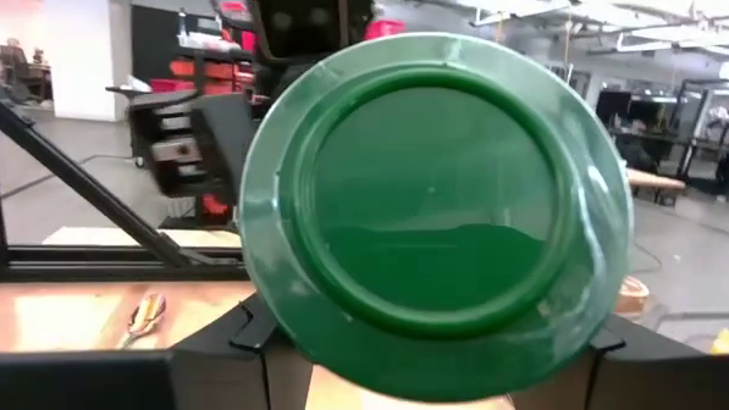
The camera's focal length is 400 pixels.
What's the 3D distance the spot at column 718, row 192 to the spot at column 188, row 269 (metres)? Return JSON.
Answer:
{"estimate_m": 6.390}
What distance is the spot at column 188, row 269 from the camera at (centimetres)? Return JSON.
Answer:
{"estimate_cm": 53.2}
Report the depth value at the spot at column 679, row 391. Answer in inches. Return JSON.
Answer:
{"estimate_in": 1.8}
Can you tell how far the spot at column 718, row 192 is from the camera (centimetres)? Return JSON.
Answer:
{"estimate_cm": 491.0}
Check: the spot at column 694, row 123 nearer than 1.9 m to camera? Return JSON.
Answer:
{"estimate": false}
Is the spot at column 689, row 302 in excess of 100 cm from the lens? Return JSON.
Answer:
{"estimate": true}
